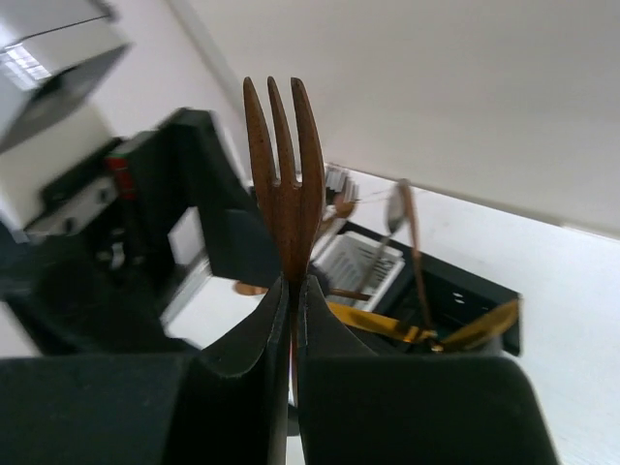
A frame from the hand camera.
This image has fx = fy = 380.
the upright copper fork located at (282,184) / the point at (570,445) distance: 37.3 cm
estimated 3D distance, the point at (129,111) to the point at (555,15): 56.9 cm
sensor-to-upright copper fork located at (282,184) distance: 12.2 cm
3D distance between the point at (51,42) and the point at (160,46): 59.5 cm
